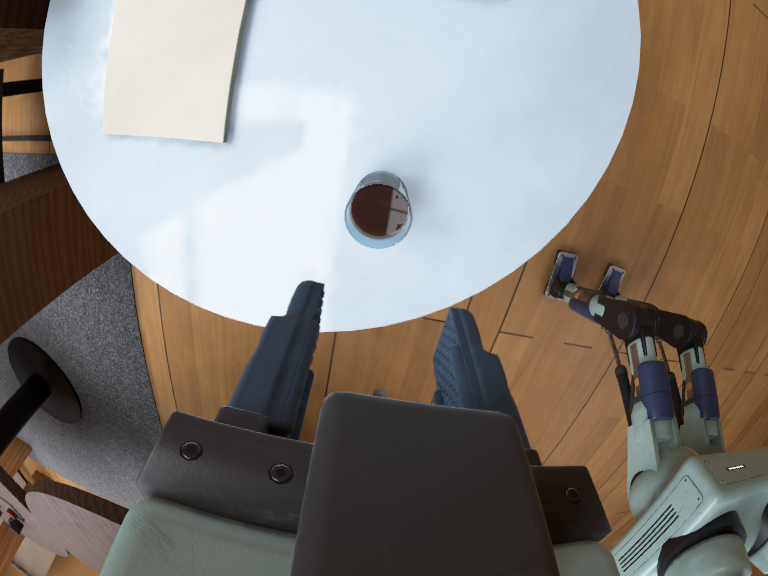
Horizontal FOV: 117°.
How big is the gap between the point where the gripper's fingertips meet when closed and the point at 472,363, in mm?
49

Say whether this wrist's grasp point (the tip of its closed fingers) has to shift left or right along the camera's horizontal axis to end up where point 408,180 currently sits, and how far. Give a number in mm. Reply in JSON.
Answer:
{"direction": "right", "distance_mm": 33}

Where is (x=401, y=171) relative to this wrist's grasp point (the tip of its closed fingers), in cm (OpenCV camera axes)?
(2.3, -16.4, 30.9)

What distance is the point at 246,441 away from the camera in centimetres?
6.5

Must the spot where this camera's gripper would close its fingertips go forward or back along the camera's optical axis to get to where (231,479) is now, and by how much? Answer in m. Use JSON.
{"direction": "back", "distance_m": 0.100}

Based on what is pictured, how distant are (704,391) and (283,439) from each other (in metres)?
0.901

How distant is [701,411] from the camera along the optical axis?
57.2 centimetres

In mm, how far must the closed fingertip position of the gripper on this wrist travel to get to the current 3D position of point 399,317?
410

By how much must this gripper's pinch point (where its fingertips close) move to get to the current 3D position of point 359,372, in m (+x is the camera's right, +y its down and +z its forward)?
(-0.084, 0.278, 1.123)

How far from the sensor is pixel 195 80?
1.302 feet

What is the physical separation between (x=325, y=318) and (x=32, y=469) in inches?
151.03

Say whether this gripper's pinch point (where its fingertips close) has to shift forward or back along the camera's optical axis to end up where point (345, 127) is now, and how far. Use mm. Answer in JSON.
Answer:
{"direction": "forward", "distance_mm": 284}

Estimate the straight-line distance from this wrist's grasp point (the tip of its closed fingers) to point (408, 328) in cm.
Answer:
104.3

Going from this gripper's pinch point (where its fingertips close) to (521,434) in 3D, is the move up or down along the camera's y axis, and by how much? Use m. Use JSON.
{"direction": "down", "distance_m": 0.026}

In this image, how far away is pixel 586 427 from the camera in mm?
1415

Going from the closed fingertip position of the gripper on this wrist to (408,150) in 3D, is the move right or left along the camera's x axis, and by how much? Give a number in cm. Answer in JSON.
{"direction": "right", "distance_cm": 3.2}

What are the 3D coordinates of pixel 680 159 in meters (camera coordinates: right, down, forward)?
(0.945, -0.409, 0.890)

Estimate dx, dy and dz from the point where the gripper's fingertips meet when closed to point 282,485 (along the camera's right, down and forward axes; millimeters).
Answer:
(-17, 20, -99)

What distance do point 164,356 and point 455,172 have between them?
4.369 feet

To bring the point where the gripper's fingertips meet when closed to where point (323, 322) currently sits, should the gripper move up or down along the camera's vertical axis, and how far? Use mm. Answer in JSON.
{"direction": "down", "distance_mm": 38}
